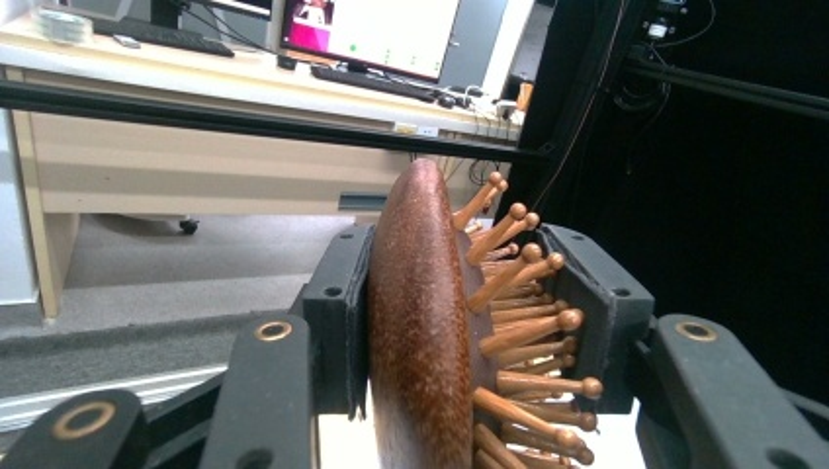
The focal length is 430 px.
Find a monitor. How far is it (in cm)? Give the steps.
Pixel: (384, 34)
Endpoints: (282, 41), (448, 41)
Size in the image = 448 - 282 = 166 px
Real size ≈ 60.4 cm
Depth = focal length * real size / size in the image = 430 * 60.4 / 166 = 156.5 cm
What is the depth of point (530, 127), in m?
1.288
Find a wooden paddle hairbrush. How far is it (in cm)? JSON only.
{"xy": [440, 376], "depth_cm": 6.7}
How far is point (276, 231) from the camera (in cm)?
187.9
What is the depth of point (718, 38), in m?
1.091
